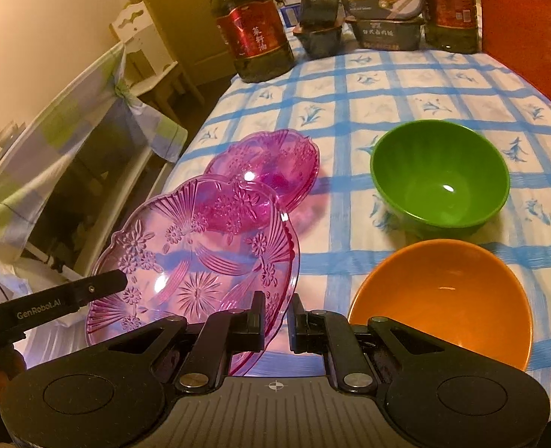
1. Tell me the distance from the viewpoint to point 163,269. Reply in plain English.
The distance between the lens and point 163,269 is 207 mm.
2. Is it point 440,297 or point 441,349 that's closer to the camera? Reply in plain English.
Checking point 440,297 against point 441,349, the one with less depth is point 441,349.
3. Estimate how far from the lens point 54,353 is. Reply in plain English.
Point 54,353 is at a depth of 526 mm.
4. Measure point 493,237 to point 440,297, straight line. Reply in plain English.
Straight-line distance, point 493,237 to point 440,297: 110 mm.
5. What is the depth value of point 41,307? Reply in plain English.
Point 41,307 appears at a camera distance of 119 mm.
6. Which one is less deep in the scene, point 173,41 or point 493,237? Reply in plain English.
When point 173,41 and point 493,237 are compared by distance to the camera, the closer is point 493,237.
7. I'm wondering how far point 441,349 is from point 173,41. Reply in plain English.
The distance from point 173,41 to point 441,349 is 2362 mm.
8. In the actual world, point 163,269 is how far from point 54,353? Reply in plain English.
Measured in 3D, the distance from point 163,269 to point 54,353 is 684 mm.
